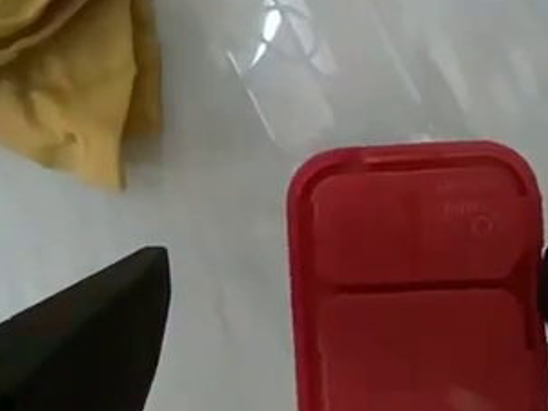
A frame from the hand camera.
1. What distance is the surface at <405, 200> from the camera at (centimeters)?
9.9 cm
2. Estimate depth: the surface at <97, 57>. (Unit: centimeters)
17.7 cm
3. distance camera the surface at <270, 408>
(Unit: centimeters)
19.5 cm
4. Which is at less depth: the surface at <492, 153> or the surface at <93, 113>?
the surface at <492, 153>
